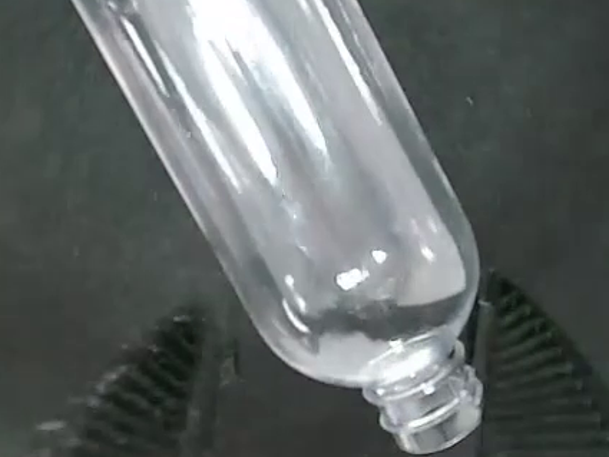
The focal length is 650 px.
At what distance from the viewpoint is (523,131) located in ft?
0.538

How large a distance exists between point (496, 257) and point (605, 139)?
0.041 metres

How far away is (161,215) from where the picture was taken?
0.158 m

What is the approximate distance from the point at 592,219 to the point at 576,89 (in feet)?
0.127

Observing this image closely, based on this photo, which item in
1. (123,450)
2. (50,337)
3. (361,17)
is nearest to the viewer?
(123,450)

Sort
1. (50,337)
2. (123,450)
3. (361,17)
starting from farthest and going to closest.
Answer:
1. (50,337)
2. (361,17)
3. (123,450)

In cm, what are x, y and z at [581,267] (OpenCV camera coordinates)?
(7.9, 1.1, 18.6)

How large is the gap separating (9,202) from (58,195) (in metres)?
0.011

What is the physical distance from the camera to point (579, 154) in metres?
0.169

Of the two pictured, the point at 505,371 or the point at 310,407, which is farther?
the point at 310,407

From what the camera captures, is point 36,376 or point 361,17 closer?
point 361,17

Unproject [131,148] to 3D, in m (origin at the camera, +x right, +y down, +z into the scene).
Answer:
(-0.040, -0.019, 0.150)

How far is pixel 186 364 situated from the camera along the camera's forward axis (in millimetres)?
107

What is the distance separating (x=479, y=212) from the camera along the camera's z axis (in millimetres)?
172

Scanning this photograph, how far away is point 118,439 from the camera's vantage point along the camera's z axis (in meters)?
0.093

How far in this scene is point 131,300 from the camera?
0.549 ft

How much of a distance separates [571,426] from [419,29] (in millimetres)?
94

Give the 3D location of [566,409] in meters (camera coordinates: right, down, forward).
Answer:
(0.038, 0.026, 0.095)

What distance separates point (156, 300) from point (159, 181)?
1.30 inches

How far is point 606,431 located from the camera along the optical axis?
0.294 ft

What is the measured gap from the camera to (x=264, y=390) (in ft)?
0.612

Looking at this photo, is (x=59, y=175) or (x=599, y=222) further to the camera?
(x=599, y=222)

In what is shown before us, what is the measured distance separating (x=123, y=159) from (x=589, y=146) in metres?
0.118
